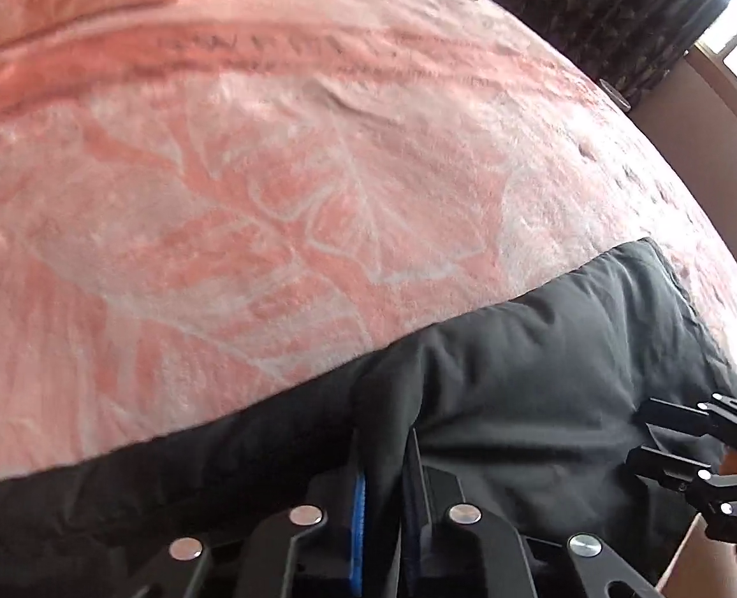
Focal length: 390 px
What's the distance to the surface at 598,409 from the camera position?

199 millimeters.

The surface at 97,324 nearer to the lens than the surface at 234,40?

Yes.

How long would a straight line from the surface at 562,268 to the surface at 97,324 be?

309 millimeters.

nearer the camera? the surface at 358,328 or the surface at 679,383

The surface at 358,328.

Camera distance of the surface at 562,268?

281 millimeters.

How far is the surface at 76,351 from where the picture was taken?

140 millimeters.

